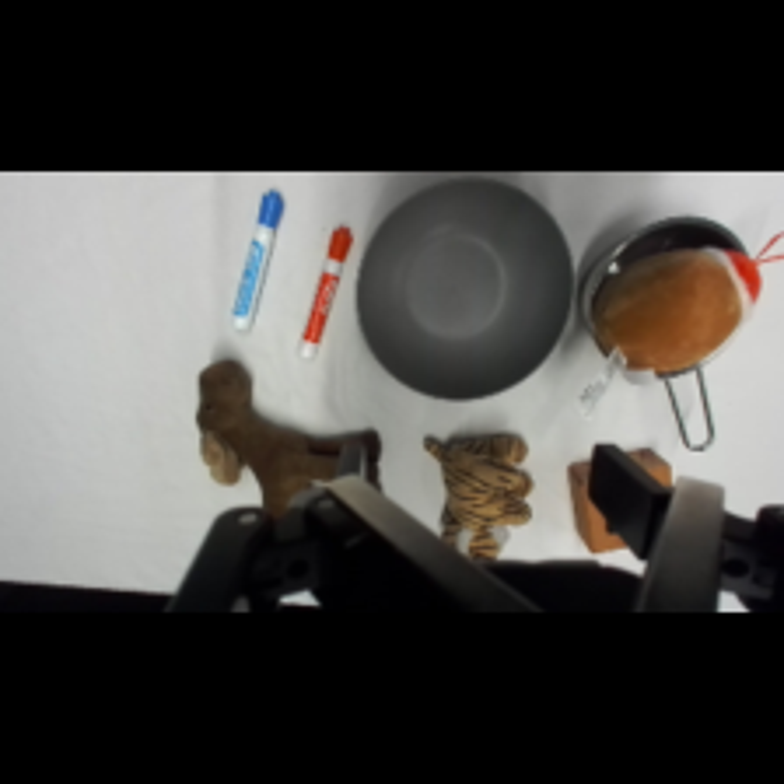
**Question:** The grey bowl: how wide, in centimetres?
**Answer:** The physical width of the grey bowl comes out to 17.9 cm.

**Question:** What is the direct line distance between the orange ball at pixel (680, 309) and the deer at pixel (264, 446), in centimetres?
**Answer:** The estimated distance from the deer to the orange ball is 36.2 cm.

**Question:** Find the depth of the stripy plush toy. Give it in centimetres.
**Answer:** The stripy plush toy is at a depth of 39.7 cm.

